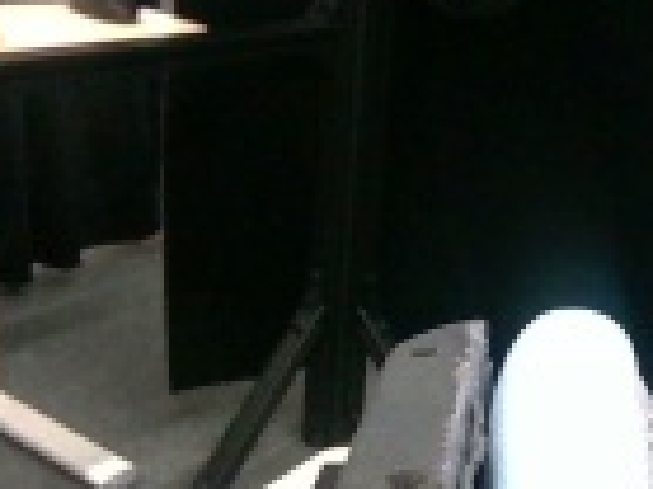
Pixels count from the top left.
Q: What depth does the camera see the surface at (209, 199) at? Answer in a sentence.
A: The z-distance from the camera to the surface at (209, 199) is 1666 millimetres.
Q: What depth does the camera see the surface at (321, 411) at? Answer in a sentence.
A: The z-distance from the camera to the surface at (321, 411) is 1791 millimetres.
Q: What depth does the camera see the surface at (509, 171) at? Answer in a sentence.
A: The z-distance from the camera to the surface at (509, 171) is 1523 millimetres.
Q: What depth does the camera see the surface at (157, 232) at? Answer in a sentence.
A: The z-distance from the camera to the surface at (157, 232) is 2636 millimetres.
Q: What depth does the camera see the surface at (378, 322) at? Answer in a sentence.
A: The z-distance from the camera to the surface at (378, 322) is 1735 millimetres.
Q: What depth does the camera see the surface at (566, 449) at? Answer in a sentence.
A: The z-distance from the camera to the surface at (566, 449) is 89 millimetres.
